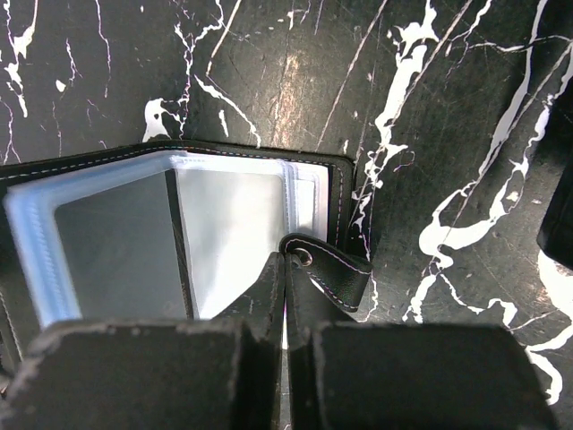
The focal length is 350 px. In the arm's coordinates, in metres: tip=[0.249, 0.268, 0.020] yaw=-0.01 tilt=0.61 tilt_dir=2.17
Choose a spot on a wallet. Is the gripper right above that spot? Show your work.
Wallet: at (159, 228)
Going straight down, the gripper lands at: (295, 253)
Error right in the picture ≈ -0.052 m
Error up in the picture ≈ 0.014 m
Picture right, in the arm's axes = (cos(yaw), sin(yaw)) = (cos(-0.01), sin(-0.01)) = (1.000, -0.010)
Picture up, in the arm's axes = (-sin(yaw), cos(yaw)) = (0.010, 1.000)
Move = error right × picture right + error up × picture up = -0.052 × (1.000, -0.010) + 0.014 × (0.010, 1.000) = (-0.052, 0.015) m
New position = tip + move = (0.249, 0.268) + (-0.052, 0.015) = (0.197, 0.283) m
Length of the move = √((-0.052)² + 0.015²) = 0.054 m
Lined up (within 0.02 m)? 0.054 ≥ 0.02, so no
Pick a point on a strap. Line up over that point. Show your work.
Strap: at (341, 273)
Going straight down, the gripper lands at: (295, 253)
Error right in the picture ≈ 0.024 m
Error up in the picture ≈ 0.001 m
Picture right, in the arm's axes = (cos(yaw), sin(yaw)) = (cos(-0.01), sin(-0.01)) = (1.000, -0.010)
Picture up, in the arm's axes = (-sin(yaw), cos(yaw)) = (0.010, 1.000)
Move = error right × picture right + error up × picture up = 0.024 × (1.000, -0.010) + 0.001 × (0.010, 1.000) = (0.024, 0.001) m
New position = tip + move = (0.249, 0.268) + (0.024, 0.001) = (0.273, 0.269) m
Length of the move = √(0.024² + 0.001²) = 0.024 m
Already lined up (within 0.02 m)? 0.024 ≥ 0.02, so no
